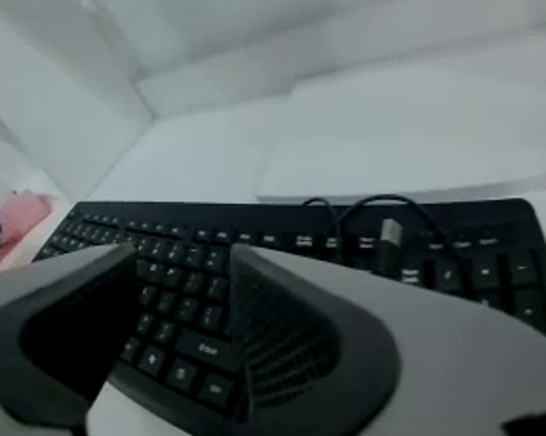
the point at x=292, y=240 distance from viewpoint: 206 mm
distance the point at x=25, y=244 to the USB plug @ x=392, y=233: 466 mm
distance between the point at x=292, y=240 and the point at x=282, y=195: 55 mm
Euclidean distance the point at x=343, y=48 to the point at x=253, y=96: 145 mm
